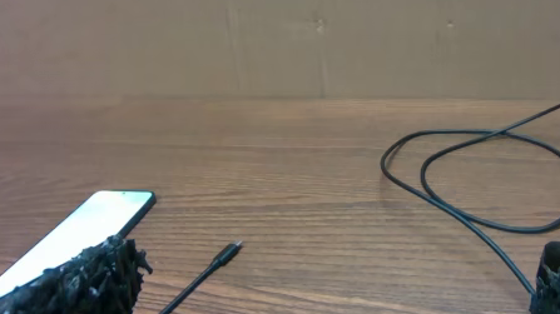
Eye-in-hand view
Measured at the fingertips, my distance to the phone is 40 cm.
